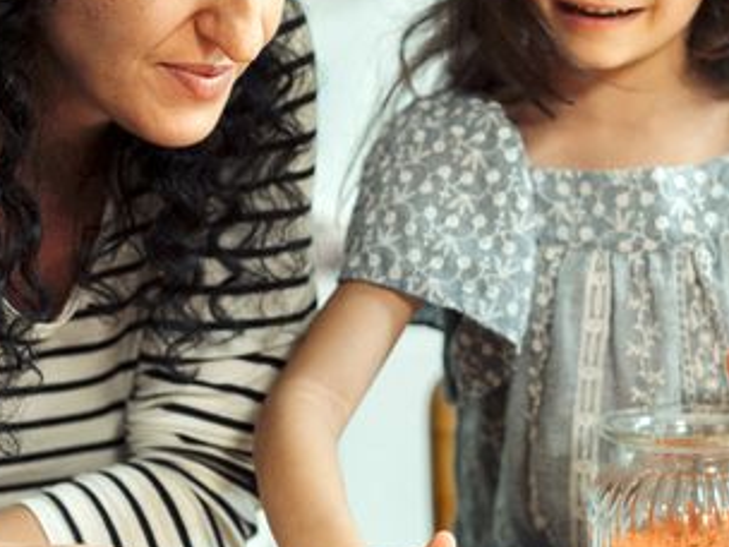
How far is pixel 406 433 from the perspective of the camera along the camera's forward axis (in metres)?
3.12

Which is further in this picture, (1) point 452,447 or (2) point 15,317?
(1) point 452,447

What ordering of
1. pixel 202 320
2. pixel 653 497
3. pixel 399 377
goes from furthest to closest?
1. pixel 399 377
2. pixel 202 320
3. pixel 653 497

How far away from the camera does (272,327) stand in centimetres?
144

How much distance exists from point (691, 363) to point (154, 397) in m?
0.38

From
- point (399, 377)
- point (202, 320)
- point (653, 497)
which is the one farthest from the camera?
point (399, 377)

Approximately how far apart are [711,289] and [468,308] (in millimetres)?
177

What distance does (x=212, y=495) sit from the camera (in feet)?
4.52

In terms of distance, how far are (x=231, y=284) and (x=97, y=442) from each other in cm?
15

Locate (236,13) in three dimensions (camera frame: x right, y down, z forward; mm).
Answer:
(-77, -155, 1230)

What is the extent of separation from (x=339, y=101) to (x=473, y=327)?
213 centimetres

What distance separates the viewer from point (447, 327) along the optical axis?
1539 mm

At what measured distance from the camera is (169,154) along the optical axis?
1.42 meters

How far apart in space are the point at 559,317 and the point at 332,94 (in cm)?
217

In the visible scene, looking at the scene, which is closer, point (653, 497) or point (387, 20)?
point (653, 497)

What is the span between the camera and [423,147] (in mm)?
1495

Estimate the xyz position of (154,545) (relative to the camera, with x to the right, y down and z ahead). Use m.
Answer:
(-0.13, 0.17, 1.32)

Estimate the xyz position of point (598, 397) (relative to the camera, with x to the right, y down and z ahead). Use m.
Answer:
(0.16, 0.09, 1.46)

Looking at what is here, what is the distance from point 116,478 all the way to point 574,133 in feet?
1.40

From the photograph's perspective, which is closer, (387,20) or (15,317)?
(15,317)

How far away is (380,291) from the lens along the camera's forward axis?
145 centimetres

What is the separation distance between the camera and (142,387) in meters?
1.42

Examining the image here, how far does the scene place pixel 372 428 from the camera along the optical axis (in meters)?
3.11
